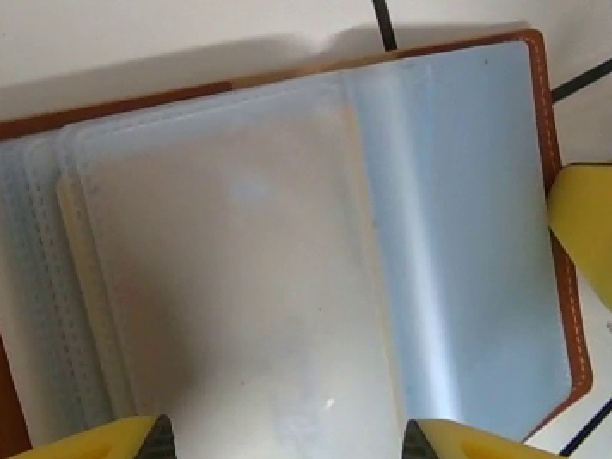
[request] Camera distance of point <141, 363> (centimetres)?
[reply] About 10.9 centimetres.
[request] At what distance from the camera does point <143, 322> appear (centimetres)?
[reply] About 10.8 centimetres.
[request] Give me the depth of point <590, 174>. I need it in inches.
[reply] About 6.7 inches.
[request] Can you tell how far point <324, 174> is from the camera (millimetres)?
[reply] About 129 millimetres.
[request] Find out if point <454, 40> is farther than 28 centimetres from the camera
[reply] No.
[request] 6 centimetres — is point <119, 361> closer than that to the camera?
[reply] No.
